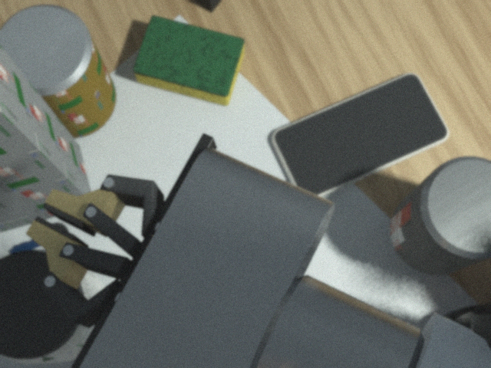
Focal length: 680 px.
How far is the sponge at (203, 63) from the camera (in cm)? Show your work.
Real size ≈ 8.8 cm
Opposite edges: (140, 47), (238, 73)
Apparent size = sqrt((238 - 140)^2 + (73 - 47)^2) = 101 px
Distance = focal length * real size / apparent size = 680 * 8.8 / 101 = 59.2 cm
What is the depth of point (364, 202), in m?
0.59
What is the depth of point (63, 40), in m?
0.50
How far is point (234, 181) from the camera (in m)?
0.29
